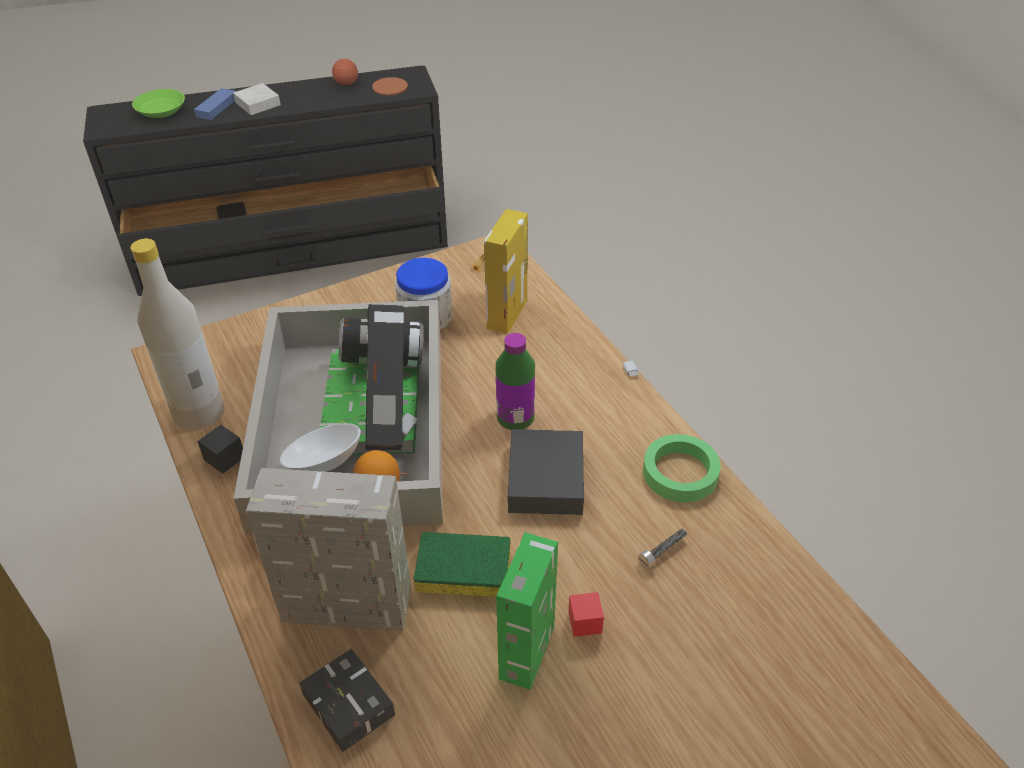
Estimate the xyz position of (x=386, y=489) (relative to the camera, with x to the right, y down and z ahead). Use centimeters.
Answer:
(-13.6, 11.4, 103.0)

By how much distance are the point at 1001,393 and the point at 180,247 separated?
2.07 m

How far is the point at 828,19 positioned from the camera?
3889 millimetres

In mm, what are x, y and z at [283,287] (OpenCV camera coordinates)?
(-633, -267, 2641)

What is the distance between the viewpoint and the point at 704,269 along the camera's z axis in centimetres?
268.9

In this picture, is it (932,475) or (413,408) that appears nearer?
(413,408)

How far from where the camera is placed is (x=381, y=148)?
98.06 inches

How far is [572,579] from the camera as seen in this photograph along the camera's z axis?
3.944 ft

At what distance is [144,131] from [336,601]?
1.64m

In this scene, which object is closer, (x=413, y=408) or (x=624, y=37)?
(x=413, y=408)

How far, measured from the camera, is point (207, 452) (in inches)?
51.98

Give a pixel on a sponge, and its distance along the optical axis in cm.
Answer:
(461, 564), 118.6 cm

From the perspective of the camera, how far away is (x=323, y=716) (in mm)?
1041

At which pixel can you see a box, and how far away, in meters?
[506, 270], 1.452 meters

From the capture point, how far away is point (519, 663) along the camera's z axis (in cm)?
106.1

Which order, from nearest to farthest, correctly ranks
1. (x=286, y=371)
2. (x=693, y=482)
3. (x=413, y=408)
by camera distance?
(x=693, y=482), (x=413, y=408), (x=286, y=371)

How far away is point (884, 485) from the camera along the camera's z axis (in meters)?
2.12

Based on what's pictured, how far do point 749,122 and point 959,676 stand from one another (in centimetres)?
208.7

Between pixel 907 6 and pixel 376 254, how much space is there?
98.07 inches
